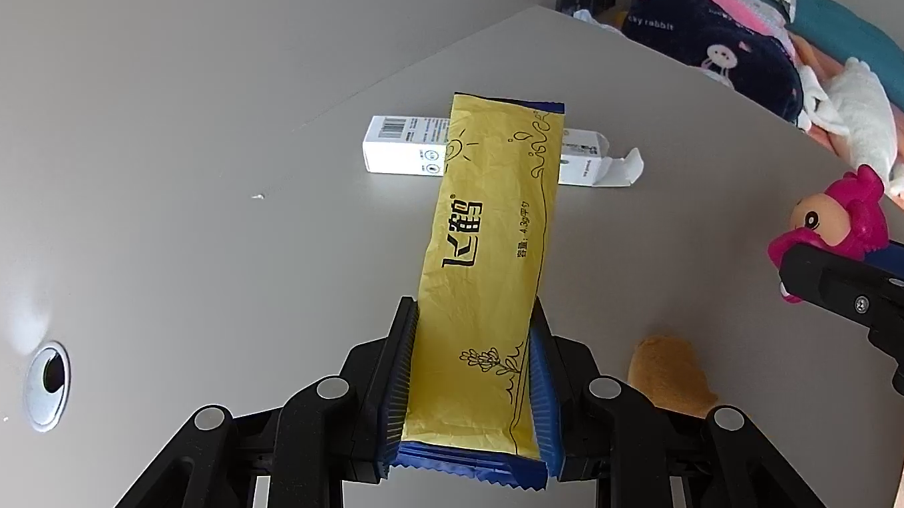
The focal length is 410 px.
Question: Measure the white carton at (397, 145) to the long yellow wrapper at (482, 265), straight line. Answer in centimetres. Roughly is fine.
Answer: 14 centimetres.

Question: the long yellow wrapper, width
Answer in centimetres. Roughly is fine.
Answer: 3 centimetres.

